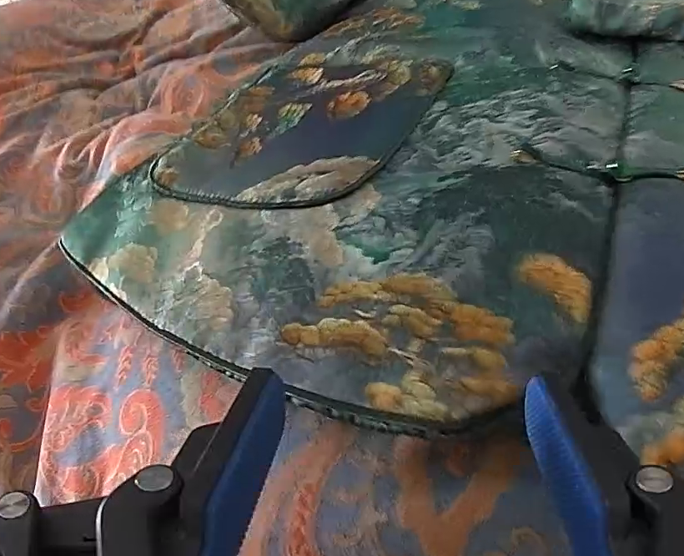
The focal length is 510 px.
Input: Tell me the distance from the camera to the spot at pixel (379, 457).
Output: 15.9 centimeters
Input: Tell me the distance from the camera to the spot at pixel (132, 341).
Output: 23.3 centimeters
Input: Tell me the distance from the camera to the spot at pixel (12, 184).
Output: 36.9 centimeters
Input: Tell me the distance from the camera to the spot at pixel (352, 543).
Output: 14.7 centimeters
